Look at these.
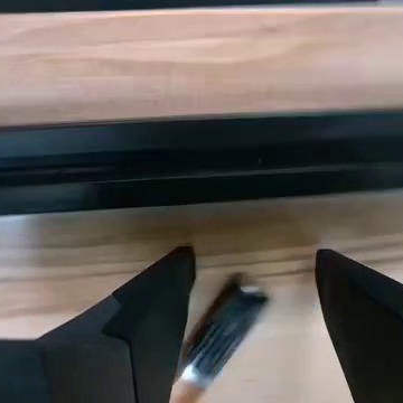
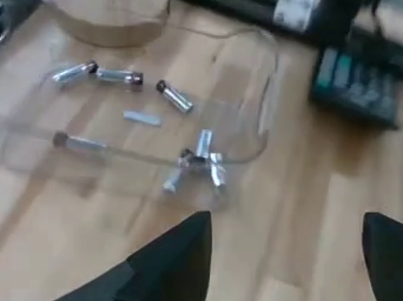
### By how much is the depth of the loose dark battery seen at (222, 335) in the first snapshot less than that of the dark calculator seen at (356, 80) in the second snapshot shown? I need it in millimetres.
394 mm

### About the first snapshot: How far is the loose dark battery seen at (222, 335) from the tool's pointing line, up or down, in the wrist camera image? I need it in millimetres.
18 mm down

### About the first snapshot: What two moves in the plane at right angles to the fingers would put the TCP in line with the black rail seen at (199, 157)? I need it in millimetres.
16 mm left, then 38 mm up

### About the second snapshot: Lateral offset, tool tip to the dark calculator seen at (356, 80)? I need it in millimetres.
117 mm right

